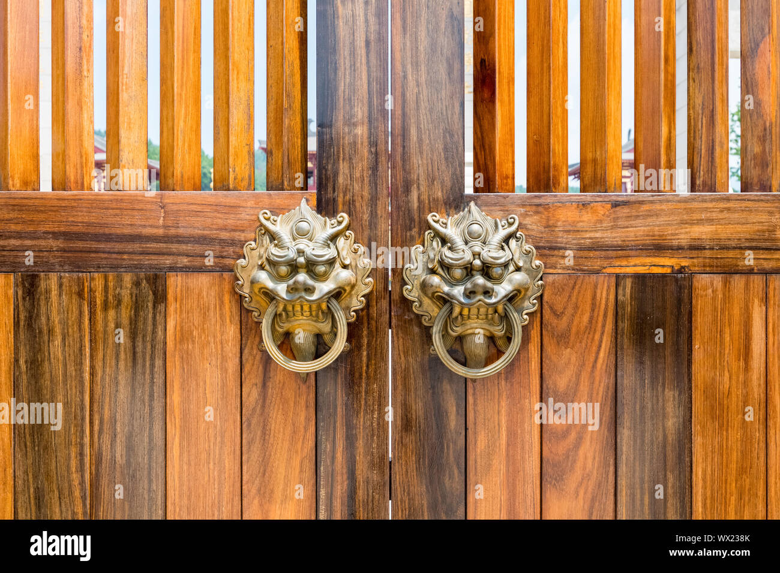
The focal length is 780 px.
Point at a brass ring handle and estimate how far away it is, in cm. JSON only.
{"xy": [476, 370], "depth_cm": 112.2}
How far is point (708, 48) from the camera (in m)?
1.156
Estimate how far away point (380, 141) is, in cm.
115.3
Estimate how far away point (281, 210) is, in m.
1.152
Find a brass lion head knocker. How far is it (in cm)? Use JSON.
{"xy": [473, 286], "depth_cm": 109.2}
